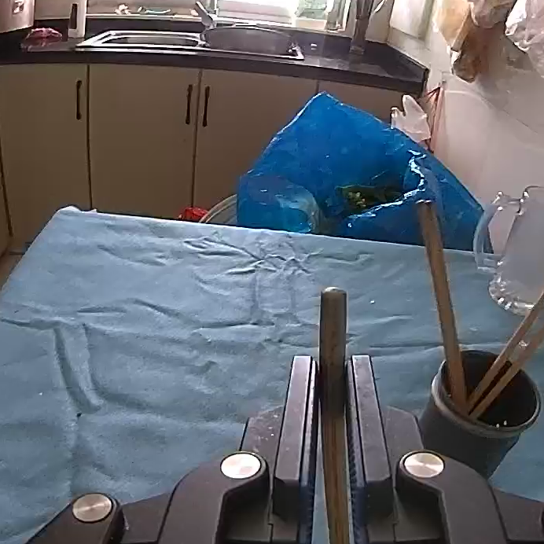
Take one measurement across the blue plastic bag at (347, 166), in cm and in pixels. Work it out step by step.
Real span ≈ 37.6 cm
Edge pixels: (257, 156), (457, 179)
Span in the image = √((457 − 257)² + (179 − 156)²) = 201 px
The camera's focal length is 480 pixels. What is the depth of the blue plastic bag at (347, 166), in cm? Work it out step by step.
Depth = focal length × real span ÷ span in the image = 480 × 37.6 ÷ 201 = 89.8 cm
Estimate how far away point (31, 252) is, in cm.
49.9
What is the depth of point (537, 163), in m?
0.884
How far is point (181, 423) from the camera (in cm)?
36.1
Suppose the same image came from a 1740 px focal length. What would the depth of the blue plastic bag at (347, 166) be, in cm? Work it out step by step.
Depth = focal length × real span ÷ span in the image = 1740 × 37.6 ÷ 201 = 325.5 cm
